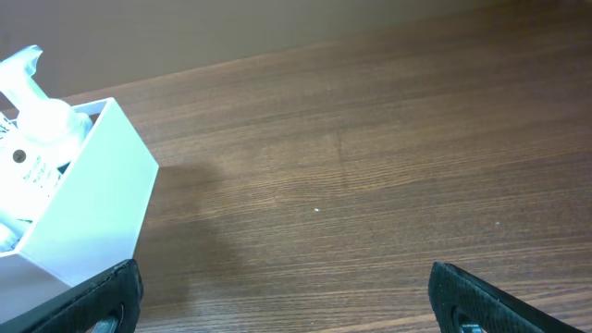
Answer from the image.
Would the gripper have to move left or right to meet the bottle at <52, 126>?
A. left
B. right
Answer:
A
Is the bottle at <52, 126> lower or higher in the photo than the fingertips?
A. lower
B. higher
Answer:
B
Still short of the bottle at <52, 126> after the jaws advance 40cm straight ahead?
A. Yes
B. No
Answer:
B
